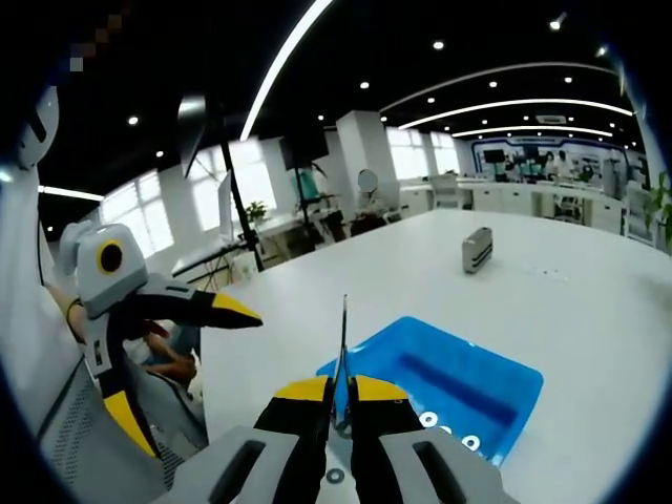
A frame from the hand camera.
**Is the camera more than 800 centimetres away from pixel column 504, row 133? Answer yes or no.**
No.

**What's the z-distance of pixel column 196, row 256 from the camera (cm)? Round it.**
71 centimetres.

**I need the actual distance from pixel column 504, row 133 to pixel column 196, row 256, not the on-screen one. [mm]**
7035 millimetres.

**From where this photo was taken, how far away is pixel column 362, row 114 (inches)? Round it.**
137 inches.

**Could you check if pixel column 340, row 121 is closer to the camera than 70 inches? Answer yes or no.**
No.

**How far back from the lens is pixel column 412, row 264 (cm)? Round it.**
50 centimetres.

